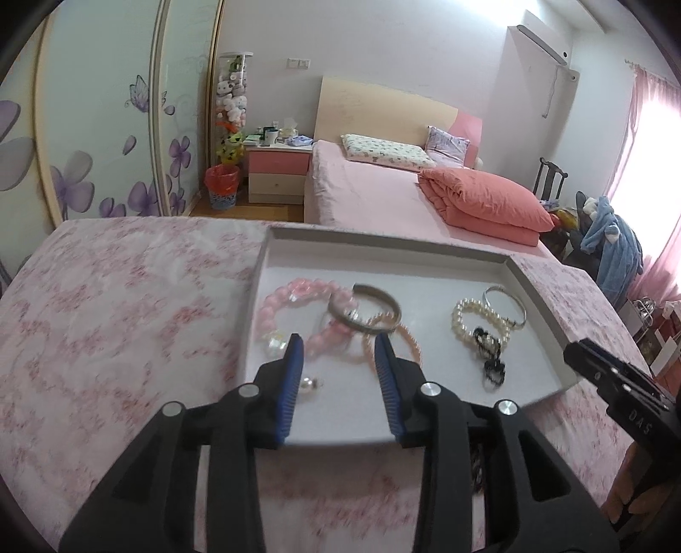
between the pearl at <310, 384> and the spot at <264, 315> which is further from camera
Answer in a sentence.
The spot at <264, 315>, it's more distant.
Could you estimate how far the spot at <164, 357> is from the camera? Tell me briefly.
Roughly 0.16 m from the viewpoint.
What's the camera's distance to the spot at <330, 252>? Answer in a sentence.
It's 0.28 m away.
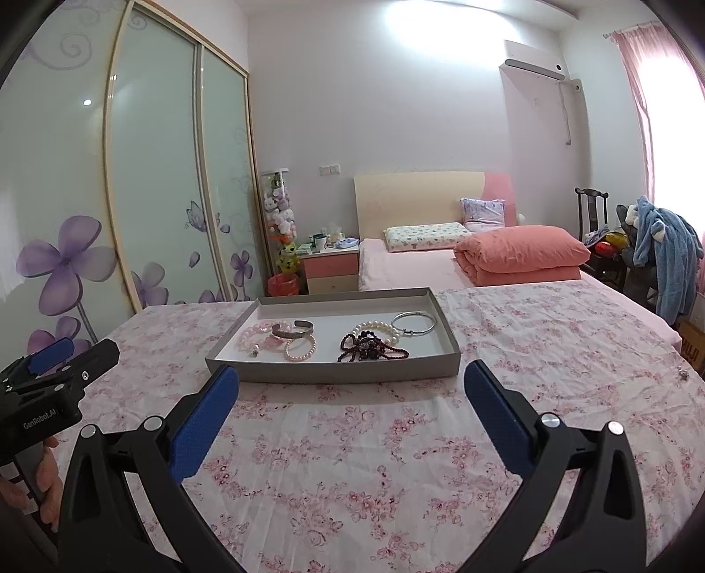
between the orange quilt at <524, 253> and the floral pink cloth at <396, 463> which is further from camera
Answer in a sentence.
The orange quilt, it's more distant.
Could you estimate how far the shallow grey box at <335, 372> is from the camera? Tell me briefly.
Roughly 0.30 m from the viewpoint.
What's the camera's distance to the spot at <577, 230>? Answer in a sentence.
It's 2.21 m away.
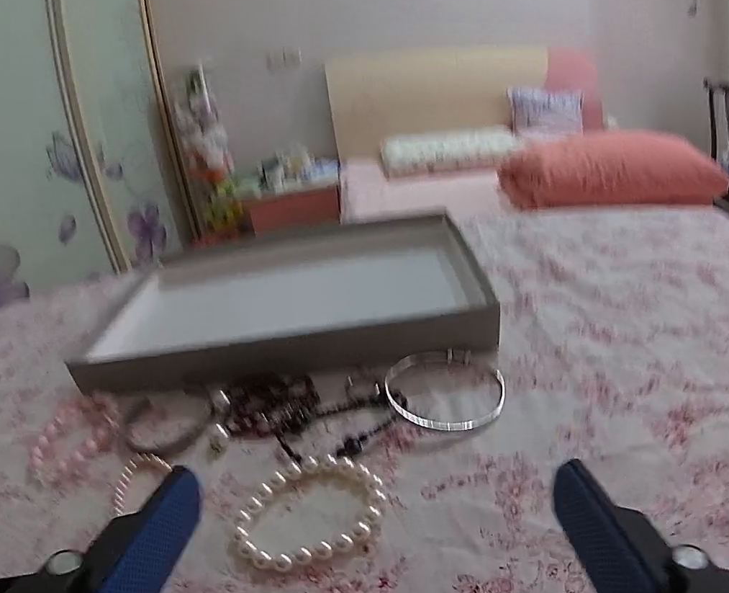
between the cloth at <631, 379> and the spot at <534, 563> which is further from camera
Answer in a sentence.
The cloth at <631, 379>, it's more distant.
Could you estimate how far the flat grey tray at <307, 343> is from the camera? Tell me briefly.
Roughly 0.28 m from the viewpoint.
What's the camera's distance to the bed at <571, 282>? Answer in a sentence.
It's 0.35 m away.
